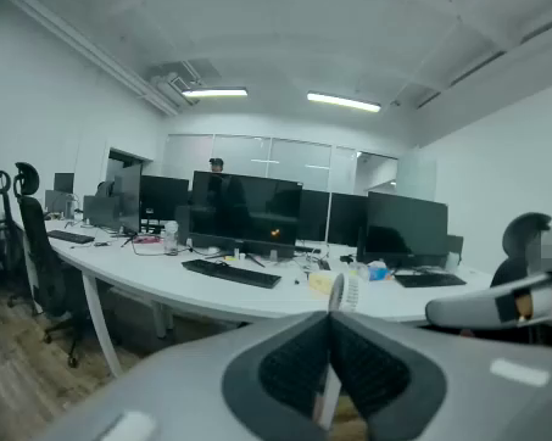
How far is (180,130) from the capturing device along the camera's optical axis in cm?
368.9

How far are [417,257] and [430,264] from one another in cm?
15.7

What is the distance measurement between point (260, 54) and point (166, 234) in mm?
3219

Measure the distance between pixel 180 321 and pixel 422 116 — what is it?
494.1 cm

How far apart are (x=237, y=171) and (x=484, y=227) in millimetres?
3982

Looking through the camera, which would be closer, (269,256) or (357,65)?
(269,256)

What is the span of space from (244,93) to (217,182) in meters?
2.534

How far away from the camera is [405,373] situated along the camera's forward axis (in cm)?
4.1

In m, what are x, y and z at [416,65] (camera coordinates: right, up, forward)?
(1.923, 2.396, 1.716)

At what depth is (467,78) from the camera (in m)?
1.360

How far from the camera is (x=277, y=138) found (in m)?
3.393

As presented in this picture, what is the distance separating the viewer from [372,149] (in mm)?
3115

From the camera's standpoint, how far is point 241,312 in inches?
22.07

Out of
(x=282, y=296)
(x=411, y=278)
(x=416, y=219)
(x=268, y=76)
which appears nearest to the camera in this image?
(x=282, y=296)

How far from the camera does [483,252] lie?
1199mm

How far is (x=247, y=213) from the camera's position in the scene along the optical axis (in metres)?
1.015

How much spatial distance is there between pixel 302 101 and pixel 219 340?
3.995 meters

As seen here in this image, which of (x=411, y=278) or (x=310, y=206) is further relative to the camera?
(x=310, y=206)

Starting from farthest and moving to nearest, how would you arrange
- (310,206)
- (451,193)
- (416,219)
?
(451,193)
(310,206)
(416,219)

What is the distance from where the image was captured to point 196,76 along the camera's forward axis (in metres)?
2.709

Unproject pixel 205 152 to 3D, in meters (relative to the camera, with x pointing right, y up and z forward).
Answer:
(-1.459, 1.341, 3.641)

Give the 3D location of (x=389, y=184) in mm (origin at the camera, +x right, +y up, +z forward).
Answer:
(2250, 749, 3192)

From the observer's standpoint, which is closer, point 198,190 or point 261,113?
point 198,190
